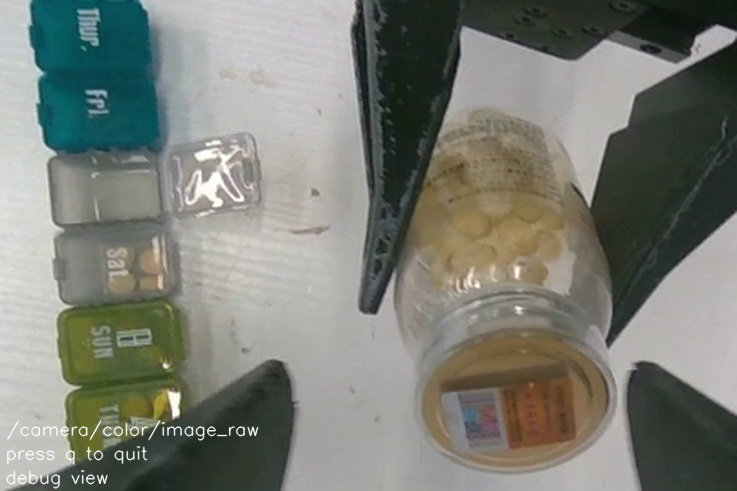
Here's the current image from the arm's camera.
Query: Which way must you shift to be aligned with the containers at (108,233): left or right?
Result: left
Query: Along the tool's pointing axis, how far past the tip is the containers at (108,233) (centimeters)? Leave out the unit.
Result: 10.3
